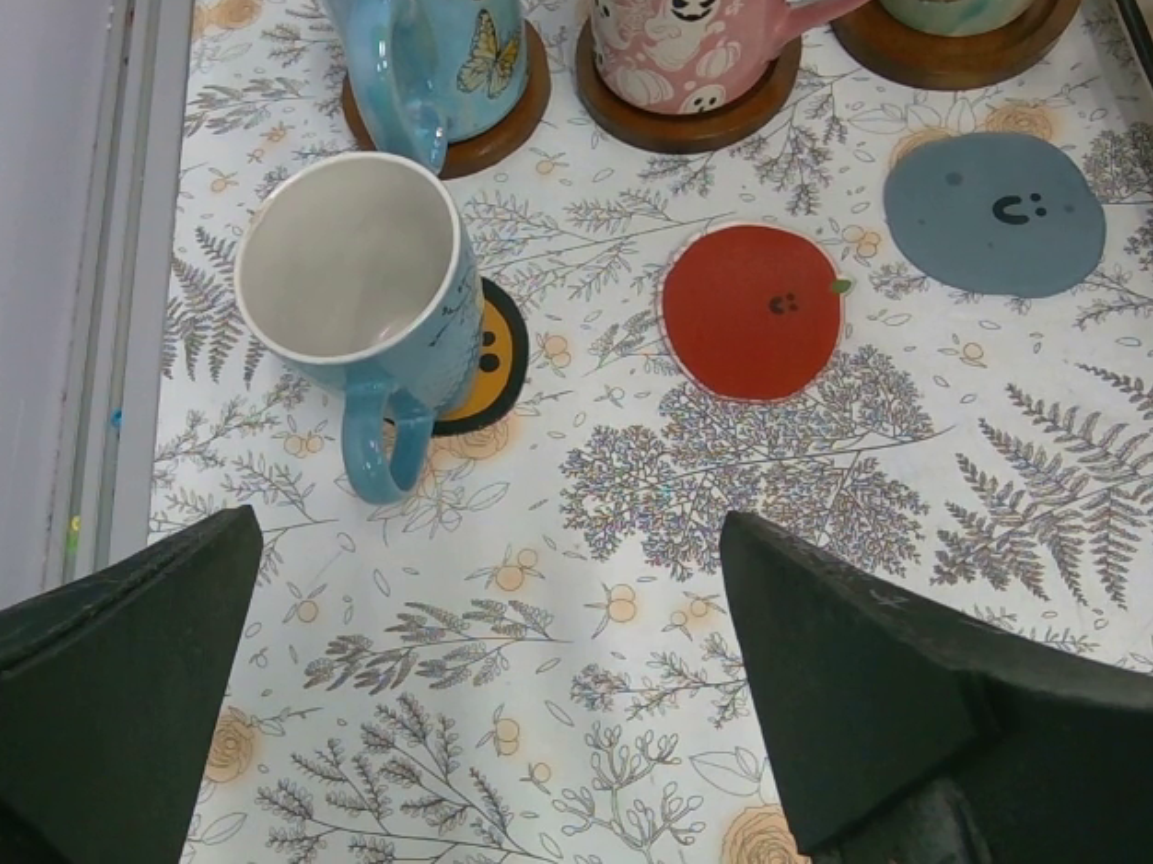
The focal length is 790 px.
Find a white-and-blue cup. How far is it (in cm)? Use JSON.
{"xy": [354, 269], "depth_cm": 32.3}
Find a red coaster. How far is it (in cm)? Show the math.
Location: (750, 284)
Endpoints: (662, 294), (841, 330)
Apparent span = √((841 − 662)² + (330 − 294)²) = 183 px
Actual span ≈ 7.8 cm
Depth = focal length × actual span ÷ apparent span = 790 × 7.8 ÷ 183 = 33.7 cm
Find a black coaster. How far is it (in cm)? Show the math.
Location: (507, 343)
Endpoints: (470, 431), (513, 302)
Apparent span = √((513 − 470)² + (431 − 302)²) = 136 px
Actual span ≈ 6.5 cm
Depth = focal length × actual span ÷ apparent span = 790 × 6.5 ÷ 136 = 37.8 cm
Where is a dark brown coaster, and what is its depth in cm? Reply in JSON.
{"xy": [925, 61], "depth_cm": 36.5}
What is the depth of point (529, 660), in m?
0.320
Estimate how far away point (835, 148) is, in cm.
36.9
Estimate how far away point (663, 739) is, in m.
0.302
